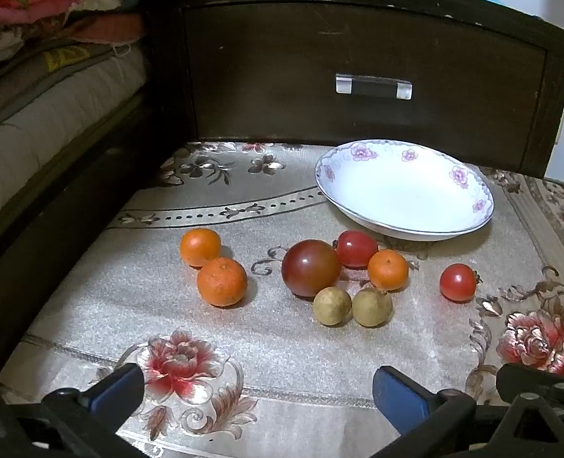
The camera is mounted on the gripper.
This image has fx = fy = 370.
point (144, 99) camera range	44.4 cm.
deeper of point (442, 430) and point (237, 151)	Point (237, 151).
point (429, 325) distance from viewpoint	23.7 cm.
